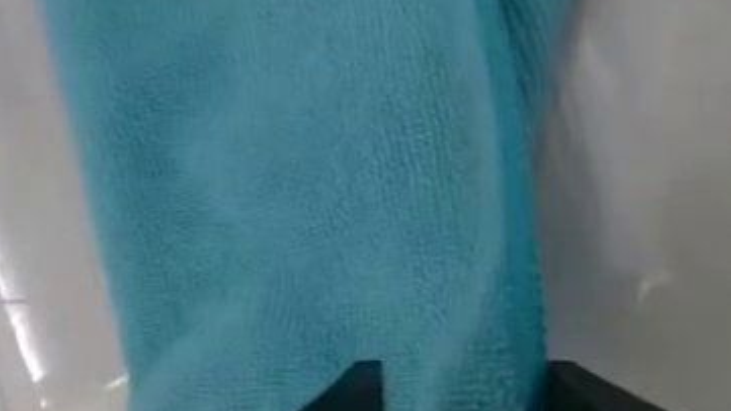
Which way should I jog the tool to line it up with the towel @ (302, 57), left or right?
left
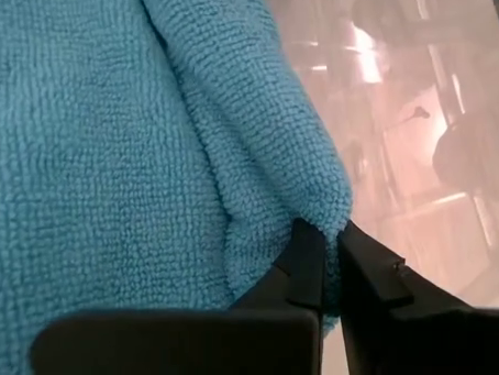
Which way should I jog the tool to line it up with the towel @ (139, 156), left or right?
left
